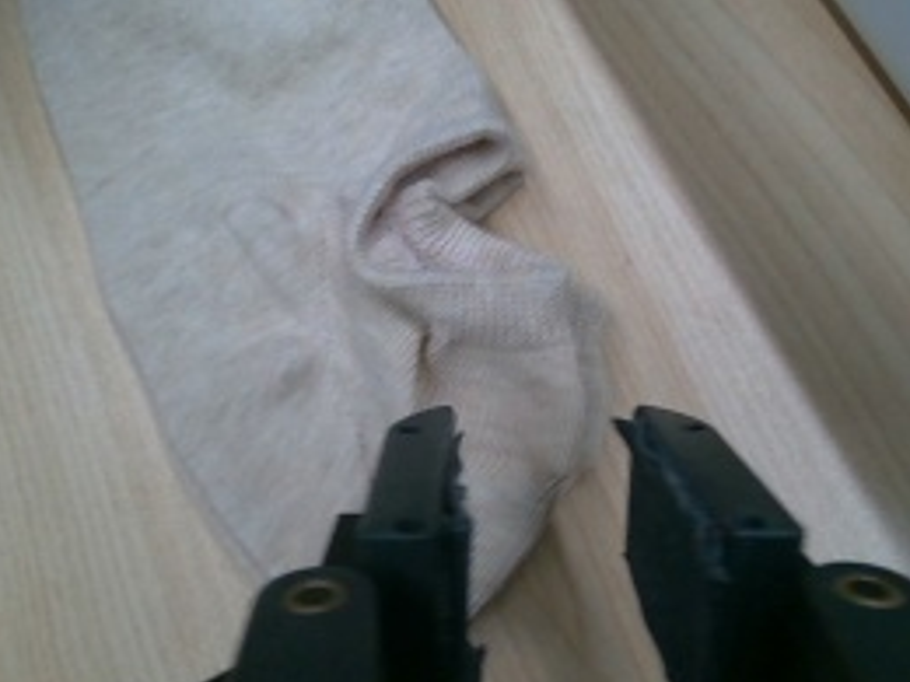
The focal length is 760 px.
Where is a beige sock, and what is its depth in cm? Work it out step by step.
Position in the image: (281, 127)
Edge pixels: (133, 352), (505, 191)
Size in pixels = √((505 - 133)² + (352 - 191)²) = 405 px
Actual size ≈ 8.1 cm
Depth = focal length × actual size / size in pixels = 760 × 8.1 / 405 = 15.2 cm
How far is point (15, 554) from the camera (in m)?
0.145
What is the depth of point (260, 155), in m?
0.158
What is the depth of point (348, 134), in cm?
15.7
